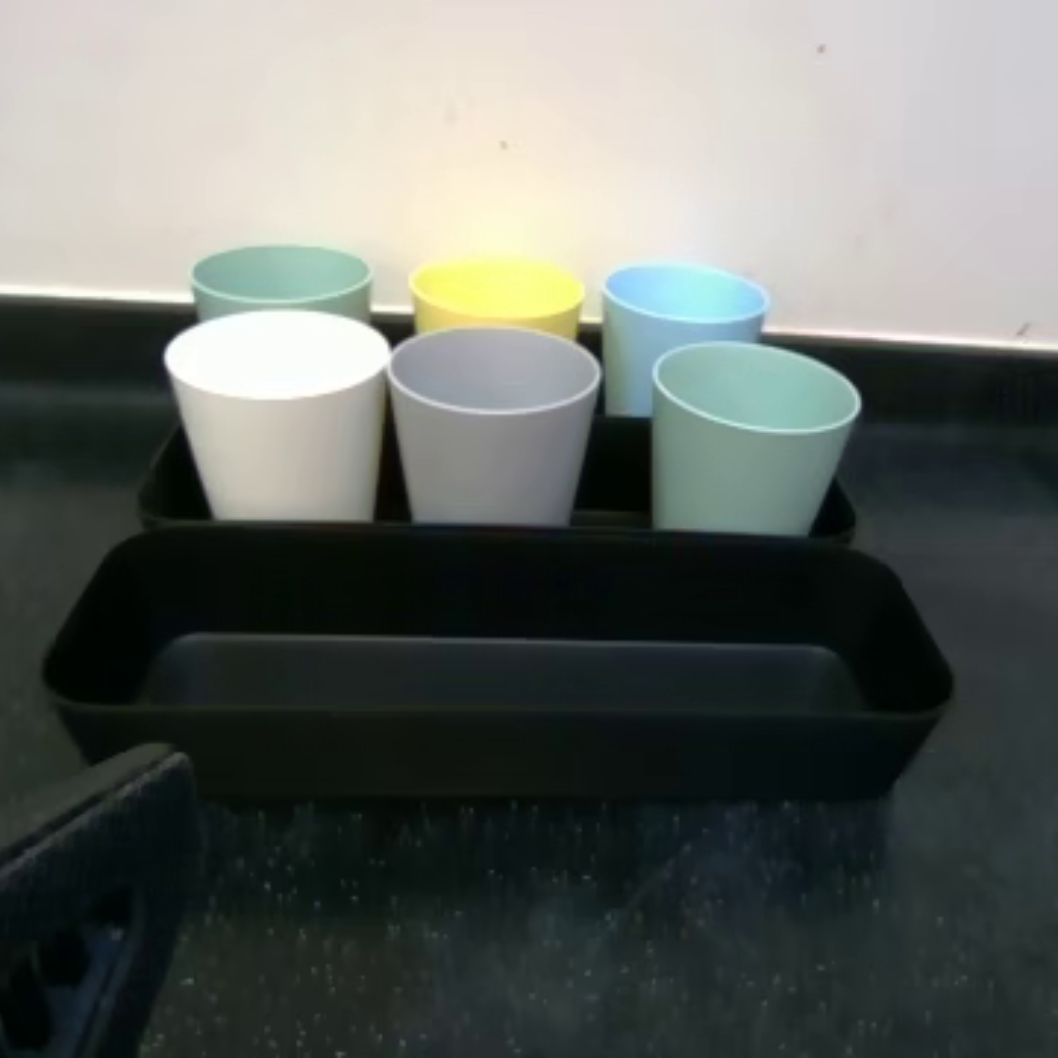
the black tray at (x=489, y=756) long side (m) = 0.26
